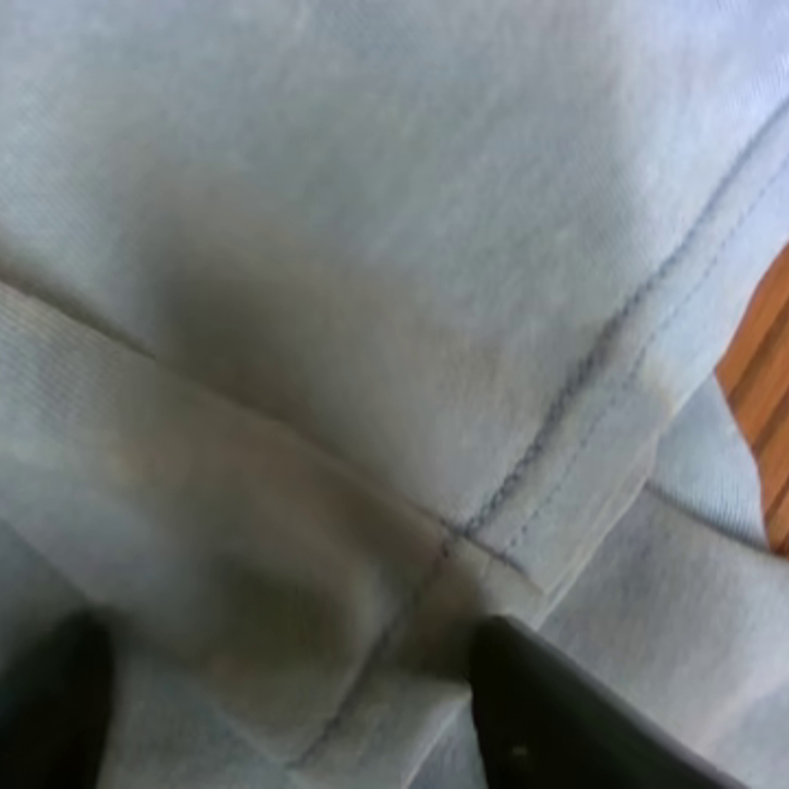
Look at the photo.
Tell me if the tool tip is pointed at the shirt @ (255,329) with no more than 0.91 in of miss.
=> No.
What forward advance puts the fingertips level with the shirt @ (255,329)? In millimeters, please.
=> 21
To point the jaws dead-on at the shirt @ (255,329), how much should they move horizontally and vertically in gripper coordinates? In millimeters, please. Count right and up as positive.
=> [-5, 38]
